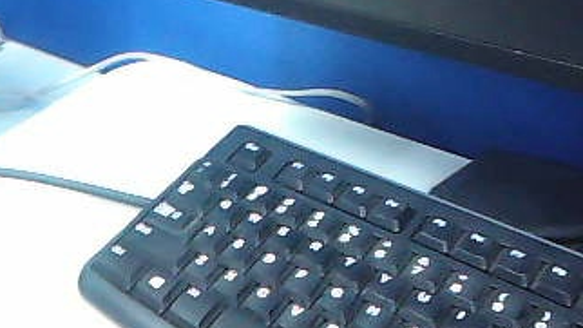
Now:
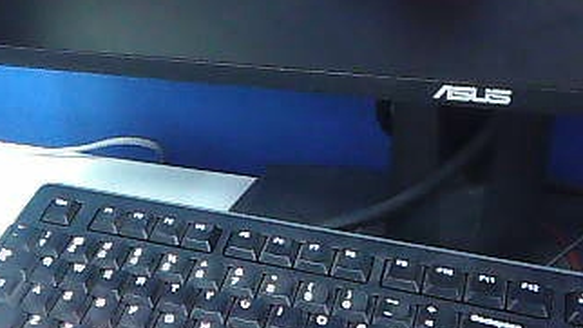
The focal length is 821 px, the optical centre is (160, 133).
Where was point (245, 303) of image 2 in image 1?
[423, 297]
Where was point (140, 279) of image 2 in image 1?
[315, 244]
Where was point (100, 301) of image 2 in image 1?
[269, 257]
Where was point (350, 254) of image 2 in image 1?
[559, 271]
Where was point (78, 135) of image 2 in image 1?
[288, 78]
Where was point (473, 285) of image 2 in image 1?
out of view
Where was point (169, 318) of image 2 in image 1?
[337, 292]
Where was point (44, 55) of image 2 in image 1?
out of view
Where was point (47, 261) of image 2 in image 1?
[225, 204]
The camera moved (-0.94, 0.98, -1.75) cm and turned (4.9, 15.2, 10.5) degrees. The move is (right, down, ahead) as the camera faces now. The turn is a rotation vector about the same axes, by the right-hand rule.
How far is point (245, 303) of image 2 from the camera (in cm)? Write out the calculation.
In image 1: (423, 297)
Lens distortion: small
Corrected for the turn = (423, 297) rotated by (-4.9, -15.2, -10.5) degrees = (231, 331)
Parallax in y = 331 - 303 = 28 px
Pixels from centre = 331 - 133 = 198 px
Depth = (focal length * move down - pixels from centre * move ahead) / parallax = (821 * 0.98 - 198 * (-1.75)) / 28 = (804.58 - (-346.5)) / 28 = 1151.08 / 28 = 41.1 cm
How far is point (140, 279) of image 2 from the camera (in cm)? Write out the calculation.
In image 1: (315, 244)
Lens distortion: small
Corrected for the turn = (315, 244) rotated by (-4.9, -15.2, -10.5) degrees = (121, 304)
Parallax in y = 304 - 279 = 25 px
Pixels from centre = 304 - 133 = 171 px
Depth = (focal length * move down - pixels from centre * move ahead) / parallax = (821 * 0.98 - 171 * (-1.75)) / 25 = (804.58 - (-299.25)) / 25 = 1103.83 / 25 = 44.2 cm
